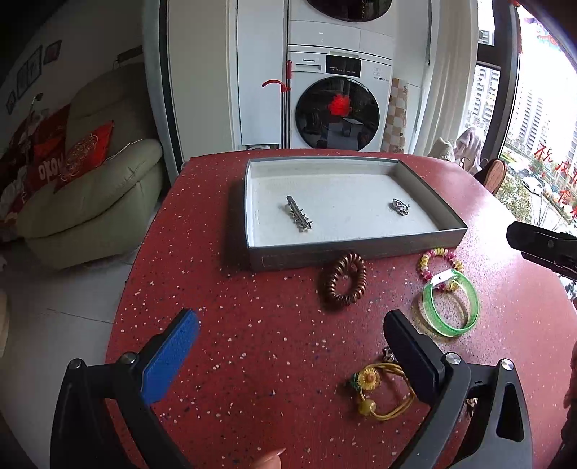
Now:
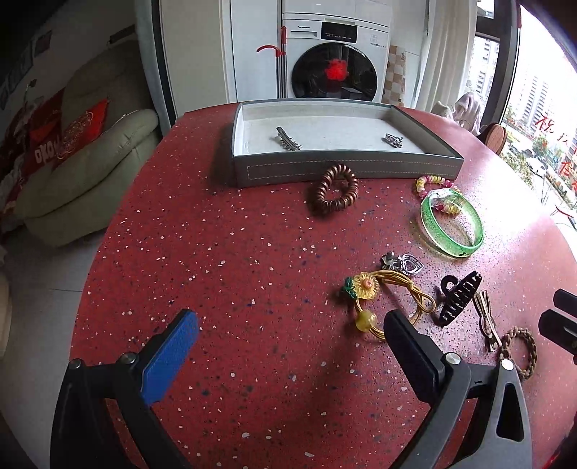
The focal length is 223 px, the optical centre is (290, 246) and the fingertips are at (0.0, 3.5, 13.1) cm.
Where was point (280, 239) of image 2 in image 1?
[295, 333]
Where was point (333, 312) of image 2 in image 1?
[340, 401]
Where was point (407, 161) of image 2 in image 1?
[413, 240]
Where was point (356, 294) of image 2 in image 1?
[361, 386]
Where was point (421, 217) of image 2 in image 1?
[423, 303]
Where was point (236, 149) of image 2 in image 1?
[248, 225]
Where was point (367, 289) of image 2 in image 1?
[370, 382]
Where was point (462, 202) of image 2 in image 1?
[462, 280]
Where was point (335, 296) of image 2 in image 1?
[343, 386]
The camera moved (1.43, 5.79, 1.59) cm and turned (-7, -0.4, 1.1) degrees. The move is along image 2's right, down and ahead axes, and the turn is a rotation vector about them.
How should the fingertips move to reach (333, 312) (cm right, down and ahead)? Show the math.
Match in image 1: (340, 401)
Lens distortion: too large to triangulate
Estimated depth ≈ 13.7 cm
Right of the camera ≈ 2.7 cm
Down from the camera ≈ 4.3 cm
From the fingertips = (right, down, depth) − fingertips = (2.7, 4.3, 13.7) − (0.0, 3.5, 13.1) = (2.7, 0.8, 0.6) cm
Would the fingertips close on that exact spot? maybe
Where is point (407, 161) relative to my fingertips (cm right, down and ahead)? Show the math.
Match in image 1: (413, 240)
Lens distortion: too large to triangulate
Estimated depth ≈ 21.1 cm
Right of the camera ≈ 13.0 cm
Down from the camera ≈ -9.5 cm
From the fingertips = (right, down, depth) − fingertips = (13.0, -9.5, 21.1) − (0.0, 3.5, 13.1) = (13.0, -13.0, 8.0) cm
Would the fingertips close on that exact spot? no
